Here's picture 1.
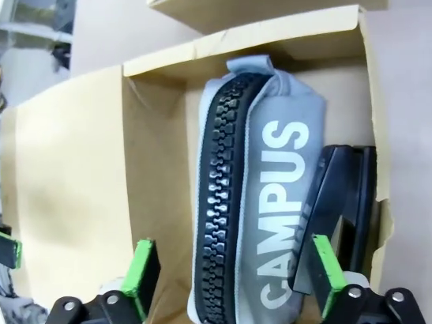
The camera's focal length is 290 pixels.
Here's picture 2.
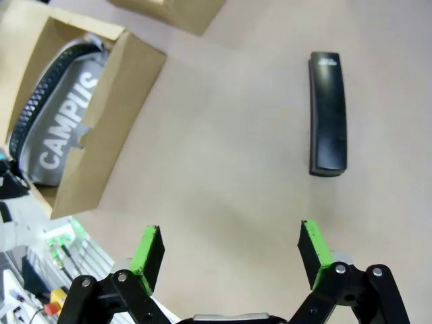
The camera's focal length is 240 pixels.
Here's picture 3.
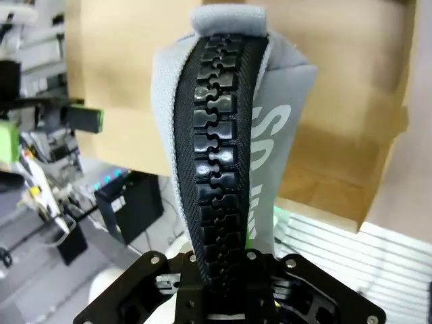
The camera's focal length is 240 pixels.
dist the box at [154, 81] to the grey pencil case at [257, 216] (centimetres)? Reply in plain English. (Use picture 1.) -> ~14.0 centimetres
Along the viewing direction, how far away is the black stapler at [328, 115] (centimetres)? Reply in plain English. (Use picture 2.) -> That's 18.6 centimetres.
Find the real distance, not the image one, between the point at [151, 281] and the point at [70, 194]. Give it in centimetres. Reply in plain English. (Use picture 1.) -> 16.3 centimetres
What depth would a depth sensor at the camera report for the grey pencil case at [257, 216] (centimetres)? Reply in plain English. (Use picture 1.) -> It's about 17.9 centimetres away.
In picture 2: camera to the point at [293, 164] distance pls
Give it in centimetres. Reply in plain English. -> The point at [293, 164] sits about 24.3 centimetres away.
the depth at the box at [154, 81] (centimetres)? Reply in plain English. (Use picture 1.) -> 23.4 centimetres.
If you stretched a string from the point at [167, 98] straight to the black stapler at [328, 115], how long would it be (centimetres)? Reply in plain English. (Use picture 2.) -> 18.6 centimetres
